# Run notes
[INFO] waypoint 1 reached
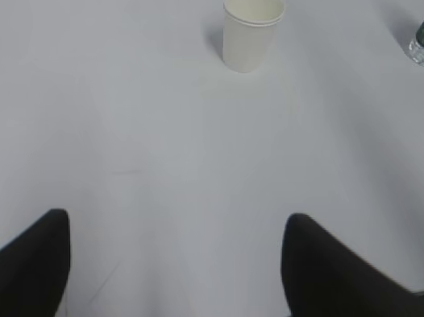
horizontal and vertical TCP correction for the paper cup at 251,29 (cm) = right: 8.3 and up: 1.3
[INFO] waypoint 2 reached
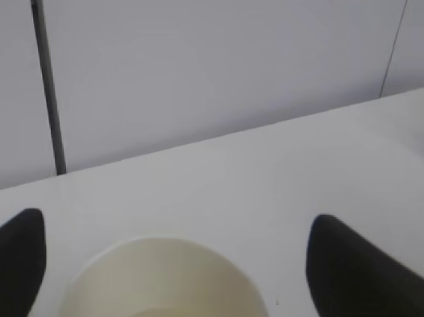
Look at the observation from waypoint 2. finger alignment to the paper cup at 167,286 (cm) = left: 0.5 and down: 5.3
